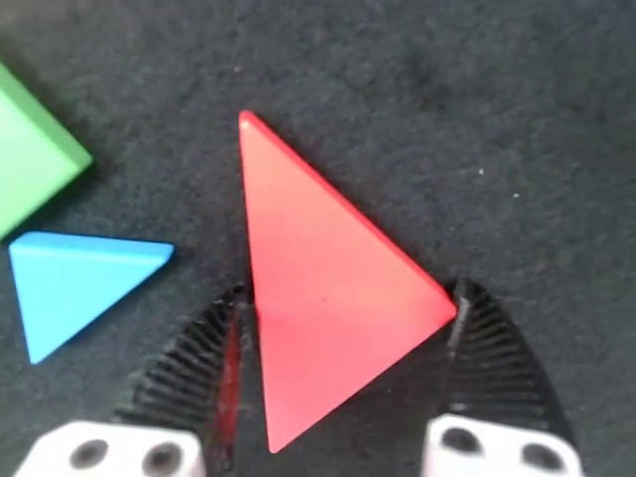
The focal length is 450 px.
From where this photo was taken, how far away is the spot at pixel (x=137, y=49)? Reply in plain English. Maybe 92 mm.
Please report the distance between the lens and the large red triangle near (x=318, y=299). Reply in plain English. That's 111 mm.
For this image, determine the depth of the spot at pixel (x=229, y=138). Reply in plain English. Its depth is about 101 mm.
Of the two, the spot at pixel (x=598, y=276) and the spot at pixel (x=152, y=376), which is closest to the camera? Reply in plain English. Pretty sure it's the spot at pixel (x=152, y=376).
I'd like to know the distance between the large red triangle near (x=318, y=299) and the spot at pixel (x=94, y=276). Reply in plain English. 53 mm or so.
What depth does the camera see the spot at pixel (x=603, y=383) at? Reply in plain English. About 140 mm from the camera.
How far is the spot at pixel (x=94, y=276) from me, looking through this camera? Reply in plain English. The spot at pixel (x=94, y=276) sits about 105 mm away.
